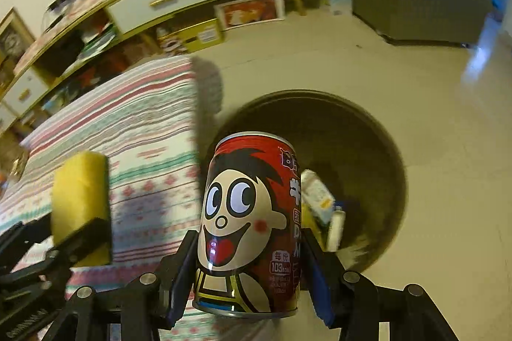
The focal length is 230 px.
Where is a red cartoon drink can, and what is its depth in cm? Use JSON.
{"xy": [247, 276], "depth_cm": 8.3}
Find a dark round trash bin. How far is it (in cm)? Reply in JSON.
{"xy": [337, 141], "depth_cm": 33.7}
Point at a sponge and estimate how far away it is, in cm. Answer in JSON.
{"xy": [81, 183], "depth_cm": 13.0}
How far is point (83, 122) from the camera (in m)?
0.332
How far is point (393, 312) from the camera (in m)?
0.060
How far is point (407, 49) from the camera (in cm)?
72.3
